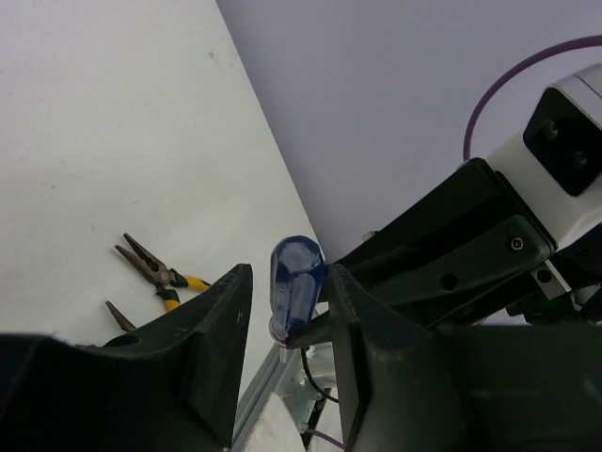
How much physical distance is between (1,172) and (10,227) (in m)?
0.045

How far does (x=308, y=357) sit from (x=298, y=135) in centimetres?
44.2

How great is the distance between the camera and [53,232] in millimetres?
312

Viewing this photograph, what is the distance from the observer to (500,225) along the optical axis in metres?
0.162

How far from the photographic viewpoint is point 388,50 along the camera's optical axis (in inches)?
26.21

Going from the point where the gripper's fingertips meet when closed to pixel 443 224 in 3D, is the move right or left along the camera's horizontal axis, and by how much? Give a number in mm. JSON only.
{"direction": "right", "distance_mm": 72}

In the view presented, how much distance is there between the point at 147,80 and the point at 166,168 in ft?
0.388

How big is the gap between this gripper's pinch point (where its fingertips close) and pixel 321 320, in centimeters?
3.8

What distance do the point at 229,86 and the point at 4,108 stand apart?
39.1cm

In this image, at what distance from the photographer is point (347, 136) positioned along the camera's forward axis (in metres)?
0.742

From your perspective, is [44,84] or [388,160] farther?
[388,160]

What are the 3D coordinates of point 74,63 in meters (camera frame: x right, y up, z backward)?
(-0.237, 0.173, -0.376)

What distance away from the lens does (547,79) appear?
0.603 meters

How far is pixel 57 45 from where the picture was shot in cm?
36.3

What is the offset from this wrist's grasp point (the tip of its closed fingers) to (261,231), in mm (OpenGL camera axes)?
(-63, 16, -462)

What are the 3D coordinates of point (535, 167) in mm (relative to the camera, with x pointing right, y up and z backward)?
(108, 30, -169)

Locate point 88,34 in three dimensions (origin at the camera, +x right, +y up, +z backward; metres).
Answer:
(-0.237, 0.217, -0.401)

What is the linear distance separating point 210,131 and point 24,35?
0.249 metres

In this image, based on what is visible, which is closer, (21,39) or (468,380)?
(468,380)

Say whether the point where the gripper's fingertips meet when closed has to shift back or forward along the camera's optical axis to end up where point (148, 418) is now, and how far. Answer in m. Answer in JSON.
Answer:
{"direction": "back", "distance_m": 0.090}

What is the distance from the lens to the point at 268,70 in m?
0.741

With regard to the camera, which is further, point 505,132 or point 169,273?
point 505,132

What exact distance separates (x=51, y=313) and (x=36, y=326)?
0.048 ft

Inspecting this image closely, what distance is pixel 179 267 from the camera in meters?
0.429

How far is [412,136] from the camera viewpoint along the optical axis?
0.706 meters

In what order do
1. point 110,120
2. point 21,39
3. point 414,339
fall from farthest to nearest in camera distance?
point 110,120 > point 21,39 > point 414,339

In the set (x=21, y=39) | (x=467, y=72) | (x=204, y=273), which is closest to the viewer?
(x=21, y=39)
